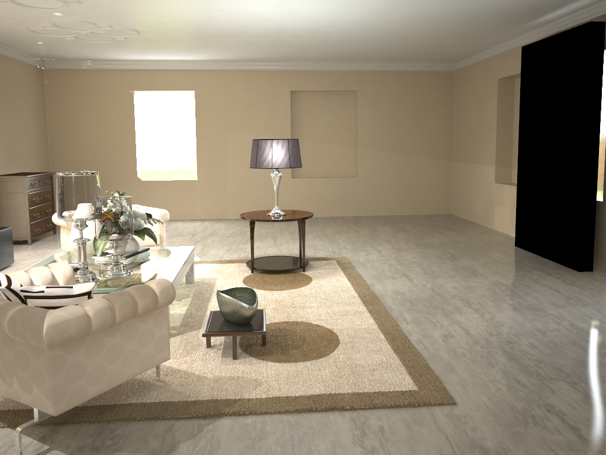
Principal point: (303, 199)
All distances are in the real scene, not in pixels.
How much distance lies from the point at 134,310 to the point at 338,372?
1.06m

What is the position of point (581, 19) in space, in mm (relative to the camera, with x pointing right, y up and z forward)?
(2596, 1672, 4887)

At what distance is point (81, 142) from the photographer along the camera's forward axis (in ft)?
25.6

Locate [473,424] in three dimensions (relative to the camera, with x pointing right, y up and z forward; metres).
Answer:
(0.70, -0.92, 2.15)

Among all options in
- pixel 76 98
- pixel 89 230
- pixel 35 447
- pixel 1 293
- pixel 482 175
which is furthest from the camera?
pixel 76 98

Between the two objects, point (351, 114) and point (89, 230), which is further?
point (351, 114)

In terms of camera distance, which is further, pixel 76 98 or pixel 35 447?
pixel 76 98

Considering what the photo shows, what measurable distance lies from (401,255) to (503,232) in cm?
199

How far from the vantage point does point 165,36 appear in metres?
5.97

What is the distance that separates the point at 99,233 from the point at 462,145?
601 centimetres

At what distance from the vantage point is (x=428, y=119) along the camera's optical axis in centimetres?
820

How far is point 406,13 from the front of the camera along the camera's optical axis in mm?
4970

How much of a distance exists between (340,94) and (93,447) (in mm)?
6838

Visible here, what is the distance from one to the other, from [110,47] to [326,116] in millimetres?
3282

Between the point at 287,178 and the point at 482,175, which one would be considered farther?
the point at 287,178

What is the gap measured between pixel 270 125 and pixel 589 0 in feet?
15.1

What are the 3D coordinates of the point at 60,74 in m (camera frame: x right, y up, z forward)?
(-3.55, 1.83, 7.68)

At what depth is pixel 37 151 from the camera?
739 cm

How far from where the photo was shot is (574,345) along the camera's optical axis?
2975 mm

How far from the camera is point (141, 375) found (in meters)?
2.61

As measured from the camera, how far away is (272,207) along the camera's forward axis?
8141mm

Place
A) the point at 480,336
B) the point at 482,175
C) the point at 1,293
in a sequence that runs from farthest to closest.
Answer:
the point at 482,175 → the point at 480,336 → the point at 1,293

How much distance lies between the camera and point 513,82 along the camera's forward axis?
22.1ft
